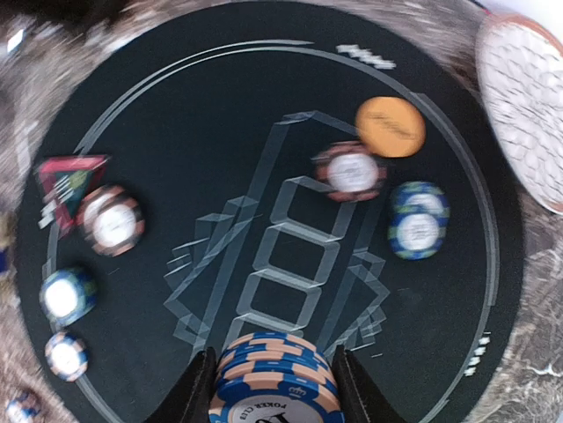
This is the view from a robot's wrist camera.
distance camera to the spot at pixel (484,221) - 220 millimetres
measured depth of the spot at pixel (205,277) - 209 millimetres
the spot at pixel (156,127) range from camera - 209 millimetres
